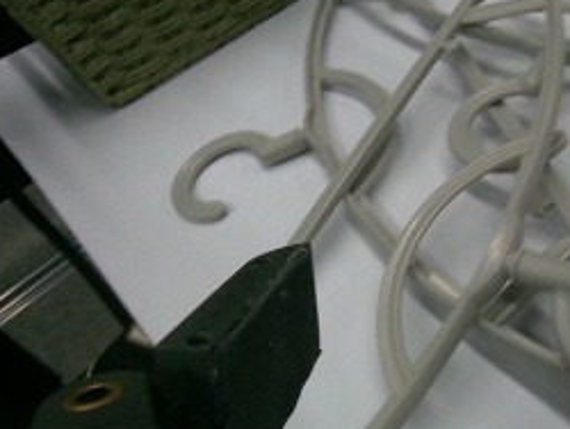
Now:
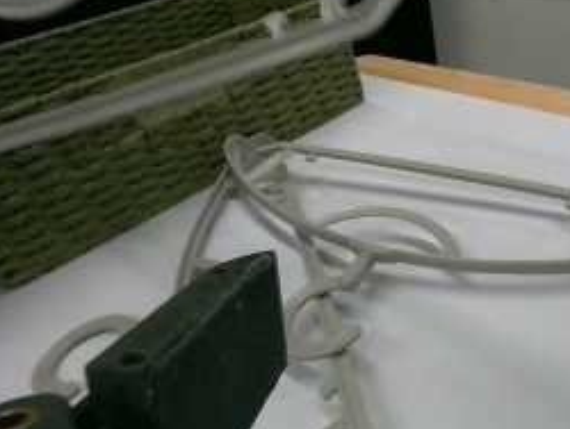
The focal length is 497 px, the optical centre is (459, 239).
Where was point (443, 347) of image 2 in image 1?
out of view
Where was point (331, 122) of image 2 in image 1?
out of view
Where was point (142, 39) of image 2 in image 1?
out of view
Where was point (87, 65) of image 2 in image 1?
out of view
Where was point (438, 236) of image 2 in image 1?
out of view
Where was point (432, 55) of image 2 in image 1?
out of view
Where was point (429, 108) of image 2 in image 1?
out of view
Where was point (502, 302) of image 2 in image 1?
out of view
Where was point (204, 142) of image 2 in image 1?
out of view
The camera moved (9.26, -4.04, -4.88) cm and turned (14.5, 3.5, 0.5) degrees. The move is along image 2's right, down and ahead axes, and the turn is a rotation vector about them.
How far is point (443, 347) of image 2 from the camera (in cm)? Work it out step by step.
Same point in image 1: out of view, so can't triangulate
Depth by eye ~ 28.8 cm
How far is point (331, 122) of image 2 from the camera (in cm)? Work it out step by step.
Same point in image 1: out of view, so can't triangulate
Depth by eye ~ 54.8 cm
